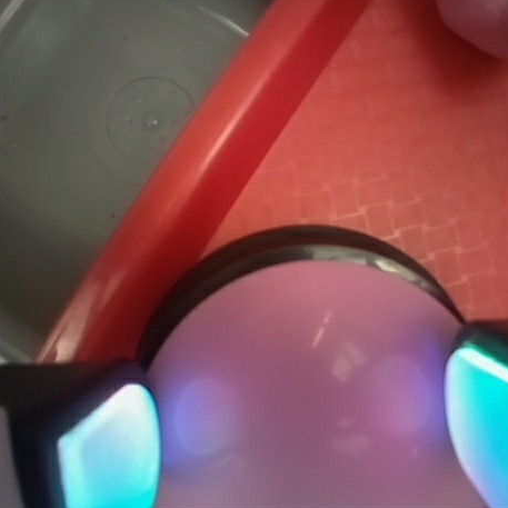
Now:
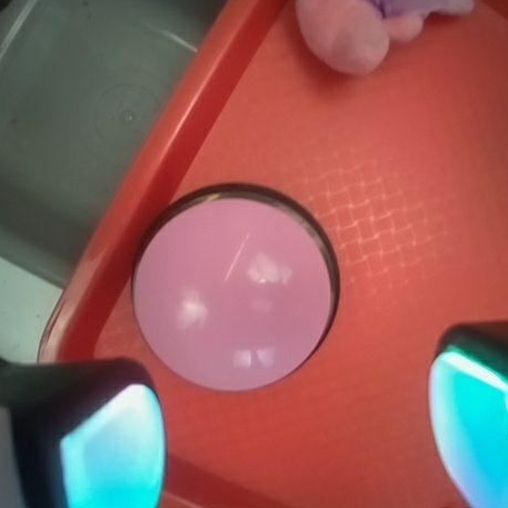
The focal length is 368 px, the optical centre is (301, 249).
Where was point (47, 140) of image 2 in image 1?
[43, 145]
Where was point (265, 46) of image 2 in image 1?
[370, 13]
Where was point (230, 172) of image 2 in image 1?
[306, 207]
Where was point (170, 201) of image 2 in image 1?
[209, 245]
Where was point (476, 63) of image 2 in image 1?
out of view
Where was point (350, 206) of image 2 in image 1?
[491, 270]
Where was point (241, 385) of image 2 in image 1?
out of view
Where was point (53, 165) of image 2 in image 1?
[48, 178]
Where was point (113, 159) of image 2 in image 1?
[128, 175]
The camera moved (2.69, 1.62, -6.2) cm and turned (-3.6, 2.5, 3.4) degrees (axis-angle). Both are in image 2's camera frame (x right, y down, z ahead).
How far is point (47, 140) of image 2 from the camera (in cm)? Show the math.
Match in image 1: (43, 145)
Lens distortion: too large to triangulate
Depth ≈ 21.5 cm
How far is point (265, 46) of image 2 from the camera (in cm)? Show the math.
Match in image 1: (370, 13)
Lens distortion: too large to triangulate
Depth ≈ 15.8 cm
